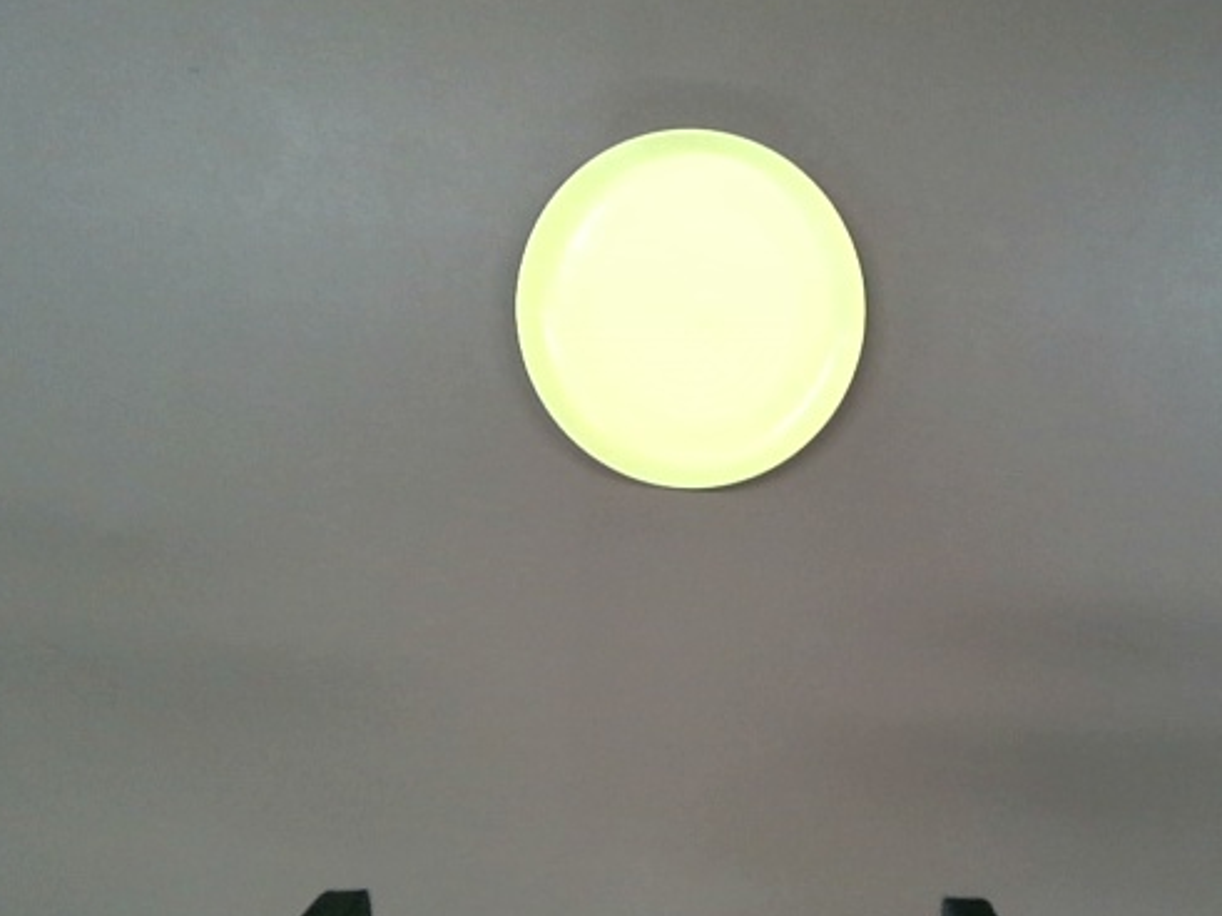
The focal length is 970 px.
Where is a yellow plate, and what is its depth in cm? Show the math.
Position in the image: (688, 299)
Edge pixels: (565, 183), (815, 433)
Apparent size = sqrt((815 - 565)**2 + (433 - 183)**2) = 354 px
Physical size ~ 18.6 cm
Depth = focal length * physical size / apparent size = 970 * 18.6 / 354 = 51.0 cm
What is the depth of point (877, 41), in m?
0.50
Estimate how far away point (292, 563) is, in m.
0.56
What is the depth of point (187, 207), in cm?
52.4
